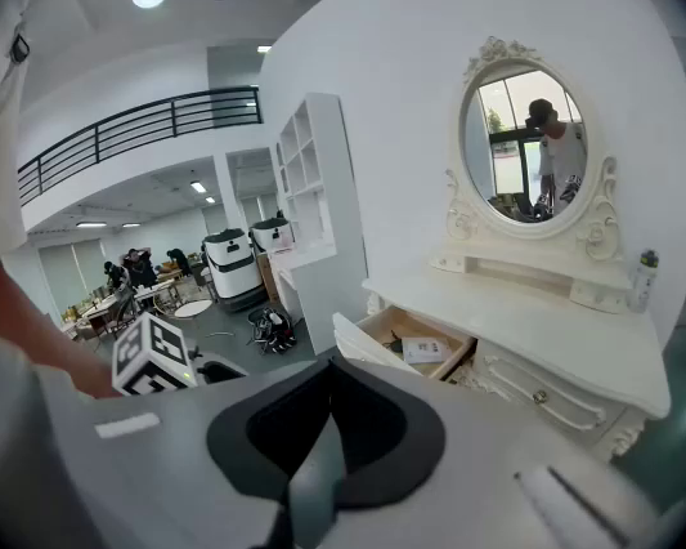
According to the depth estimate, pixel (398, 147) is 877 mm from the camera.
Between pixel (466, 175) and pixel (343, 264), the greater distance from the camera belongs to pixel (343, 264).
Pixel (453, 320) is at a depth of 467 mm.
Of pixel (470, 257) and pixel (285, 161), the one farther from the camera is pixel (285, 161).
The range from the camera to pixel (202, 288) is 2990 mm.
